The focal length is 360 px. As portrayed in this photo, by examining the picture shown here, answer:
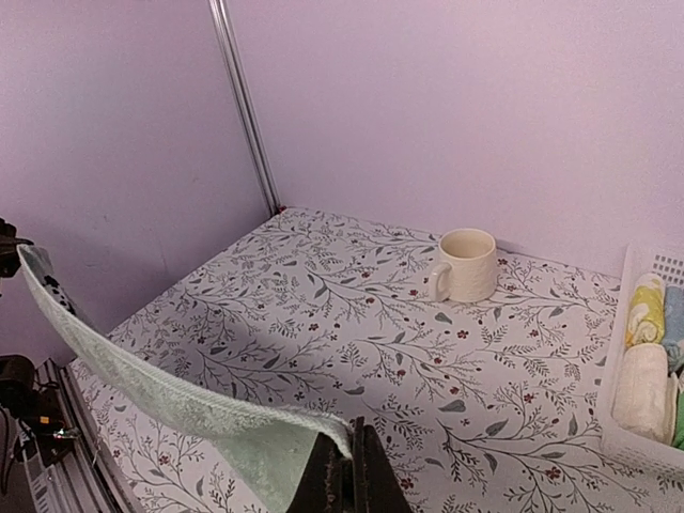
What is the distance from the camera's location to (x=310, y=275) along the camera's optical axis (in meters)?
0.71

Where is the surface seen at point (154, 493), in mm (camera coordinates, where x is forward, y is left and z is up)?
(356, 244, -308)

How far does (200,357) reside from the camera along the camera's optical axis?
22.22 inches

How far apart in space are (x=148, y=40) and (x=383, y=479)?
90.0cm

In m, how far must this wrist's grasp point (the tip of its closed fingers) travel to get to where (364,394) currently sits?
0.38

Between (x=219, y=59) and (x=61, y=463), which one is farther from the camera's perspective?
(x=219, y=59)

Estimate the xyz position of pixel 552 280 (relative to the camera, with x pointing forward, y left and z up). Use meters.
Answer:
(0.548, -0.352, -0.045)

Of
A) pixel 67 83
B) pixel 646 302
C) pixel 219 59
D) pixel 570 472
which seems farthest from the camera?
pixel 219 59

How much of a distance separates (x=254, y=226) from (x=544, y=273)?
760mm

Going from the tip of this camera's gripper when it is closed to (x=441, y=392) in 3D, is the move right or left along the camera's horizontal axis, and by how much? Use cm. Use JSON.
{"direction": "right", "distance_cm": 12.3}

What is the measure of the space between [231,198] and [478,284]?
0.68 m

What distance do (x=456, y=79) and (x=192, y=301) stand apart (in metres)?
0.65

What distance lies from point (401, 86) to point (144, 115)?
0.56 meters

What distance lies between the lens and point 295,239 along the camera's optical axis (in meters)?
0.84

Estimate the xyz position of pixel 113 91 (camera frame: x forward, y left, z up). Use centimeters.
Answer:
(62.1, 49.3, 34.9)

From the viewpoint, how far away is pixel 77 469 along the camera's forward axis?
38.2 cm

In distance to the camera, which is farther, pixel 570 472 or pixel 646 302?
pixel 646 302

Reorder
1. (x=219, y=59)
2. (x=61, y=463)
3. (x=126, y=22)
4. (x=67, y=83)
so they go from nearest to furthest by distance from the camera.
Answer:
(x=61, y=463) < (x=67, y=83) < (x=126, y=22) < (x=219, y=59)

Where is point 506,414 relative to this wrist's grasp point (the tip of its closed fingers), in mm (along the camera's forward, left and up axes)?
(286, -193, -139)

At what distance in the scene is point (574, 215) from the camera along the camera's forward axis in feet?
1.71

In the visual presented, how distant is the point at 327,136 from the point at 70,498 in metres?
0.84

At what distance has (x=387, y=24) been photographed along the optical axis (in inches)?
21.54

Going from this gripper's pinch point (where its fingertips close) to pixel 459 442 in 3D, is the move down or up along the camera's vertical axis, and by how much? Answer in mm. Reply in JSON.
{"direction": "down", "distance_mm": 164}

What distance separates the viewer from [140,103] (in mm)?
678

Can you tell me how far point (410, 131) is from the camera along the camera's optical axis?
2.124 ft

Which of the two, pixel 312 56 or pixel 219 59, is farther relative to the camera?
pixel 219 59

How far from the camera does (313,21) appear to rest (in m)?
0.63
